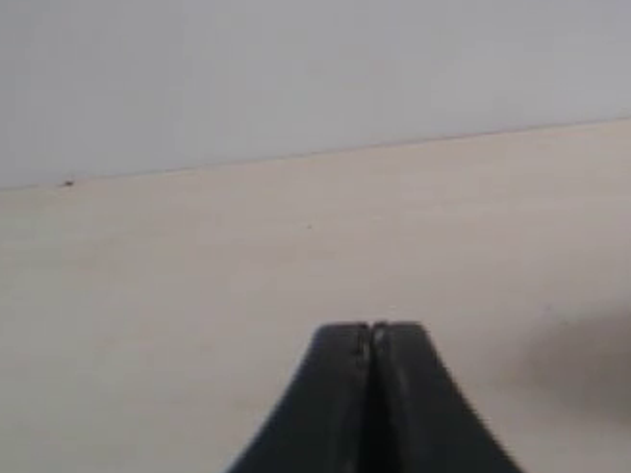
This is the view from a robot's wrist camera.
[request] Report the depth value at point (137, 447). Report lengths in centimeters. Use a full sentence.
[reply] Point (137, 447) has a depth from the camera of 45.9 cm.
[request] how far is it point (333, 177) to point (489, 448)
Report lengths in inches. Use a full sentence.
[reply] Point (333, 177) and point (489, 448) sit about 23.2 in from each other.
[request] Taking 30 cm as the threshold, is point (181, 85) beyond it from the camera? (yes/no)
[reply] Yes.
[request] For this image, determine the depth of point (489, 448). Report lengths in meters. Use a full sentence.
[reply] The z-distance from the camera to point (489, 448) is 0.088 m.
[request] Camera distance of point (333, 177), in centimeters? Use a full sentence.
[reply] The estimated depth of point (333, 177) from the camera is 67.6 cm.
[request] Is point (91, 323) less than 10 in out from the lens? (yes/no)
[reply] No.
